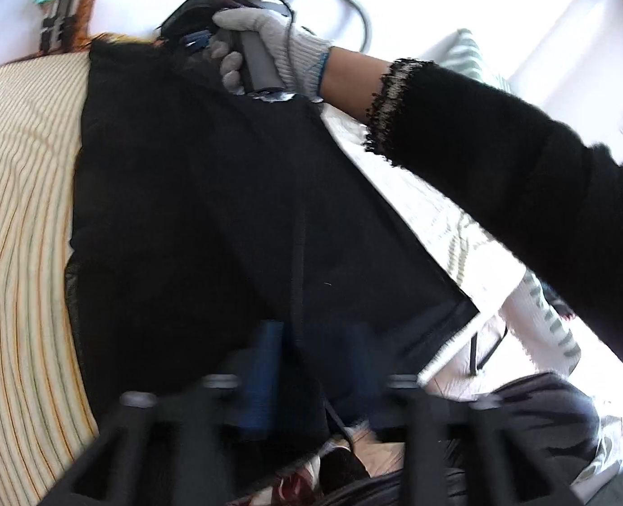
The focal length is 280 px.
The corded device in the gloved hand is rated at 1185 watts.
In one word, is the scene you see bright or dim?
Bright

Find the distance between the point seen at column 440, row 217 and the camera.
Close to 37.7 centimeters.

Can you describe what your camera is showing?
A gloved hand holds a dark corded device at the far end of a black cloth spread over a striped surface, with your blurry gripper at the bottom of the view.

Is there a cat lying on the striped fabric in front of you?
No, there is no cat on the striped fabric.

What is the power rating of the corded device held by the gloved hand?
1185 watts

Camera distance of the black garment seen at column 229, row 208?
I'd say 19.5 centimeters.

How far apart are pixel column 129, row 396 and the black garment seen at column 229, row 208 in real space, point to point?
Just about 15.2 centimeters.

